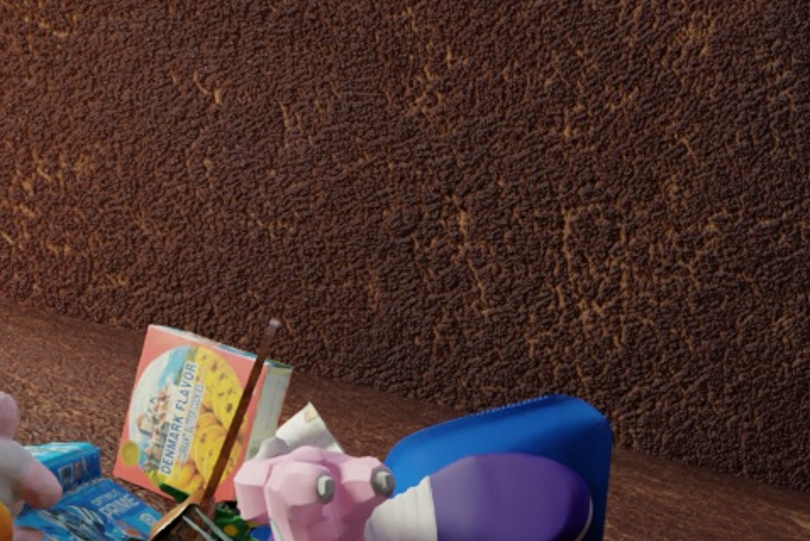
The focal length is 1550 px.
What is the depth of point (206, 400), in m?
1.355
